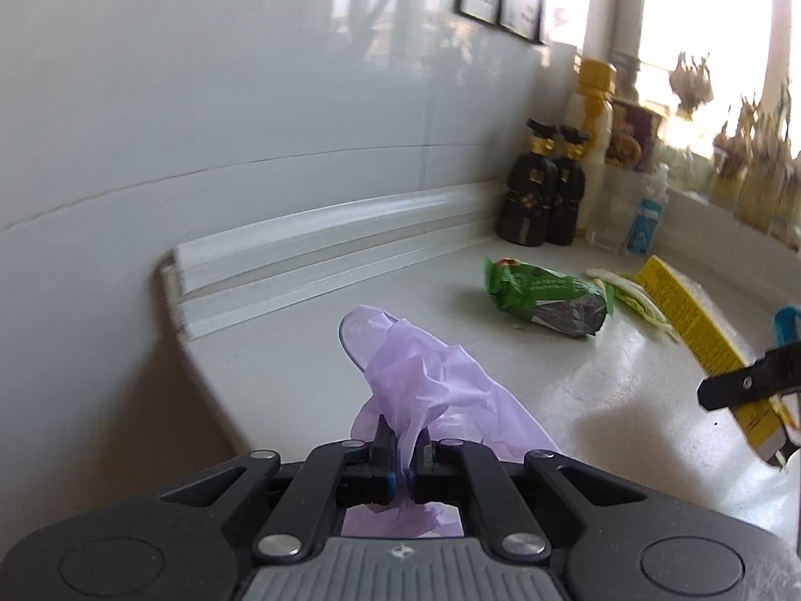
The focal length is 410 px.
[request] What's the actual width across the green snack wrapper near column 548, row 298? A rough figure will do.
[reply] 4 cm
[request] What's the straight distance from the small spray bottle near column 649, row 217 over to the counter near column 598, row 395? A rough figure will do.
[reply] 33 cm
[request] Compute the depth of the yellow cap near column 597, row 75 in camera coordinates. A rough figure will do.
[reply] 39 cm
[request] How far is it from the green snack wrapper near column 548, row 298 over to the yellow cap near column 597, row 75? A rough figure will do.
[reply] 33 cm
